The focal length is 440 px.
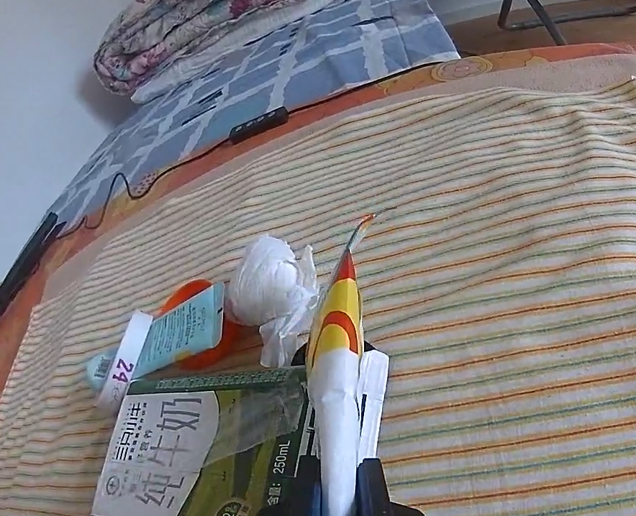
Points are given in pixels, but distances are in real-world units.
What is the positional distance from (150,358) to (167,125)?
719 mm

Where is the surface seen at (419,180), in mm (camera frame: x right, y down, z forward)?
(58, -47, 251)

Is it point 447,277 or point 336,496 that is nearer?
point 336,496

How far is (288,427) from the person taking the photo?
0.463 feet

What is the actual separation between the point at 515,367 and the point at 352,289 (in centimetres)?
7.1

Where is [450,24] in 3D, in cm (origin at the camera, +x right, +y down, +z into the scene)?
(45.8, -88.1, 141.1)

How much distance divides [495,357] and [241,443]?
0.10 m

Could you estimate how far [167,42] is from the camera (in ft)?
3.55

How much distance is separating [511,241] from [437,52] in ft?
1.24

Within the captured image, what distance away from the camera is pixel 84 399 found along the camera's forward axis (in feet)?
0.85

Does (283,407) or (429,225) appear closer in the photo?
(283,407)

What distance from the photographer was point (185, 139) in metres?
0.68

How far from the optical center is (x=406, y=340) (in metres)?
0.18

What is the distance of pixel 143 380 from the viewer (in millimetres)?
199

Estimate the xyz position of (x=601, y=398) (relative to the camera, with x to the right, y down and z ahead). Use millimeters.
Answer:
(101, 45, 128)

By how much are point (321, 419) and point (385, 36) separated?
635mm

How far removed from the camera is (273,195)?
30.9cm

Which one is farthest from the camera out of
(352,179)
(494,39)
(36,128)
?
(494,39)

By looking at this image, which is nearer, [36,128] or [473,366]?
[473,366]

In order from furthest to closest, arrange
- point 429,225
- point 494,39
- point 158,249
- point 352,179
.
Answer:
point 494,39, point 158,249, point 352,179, point 429,225

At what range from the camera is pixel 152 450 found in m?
0.16

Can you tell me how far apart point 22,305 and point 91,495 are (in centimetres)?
43.5

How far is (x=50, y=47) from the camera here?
110.1cm
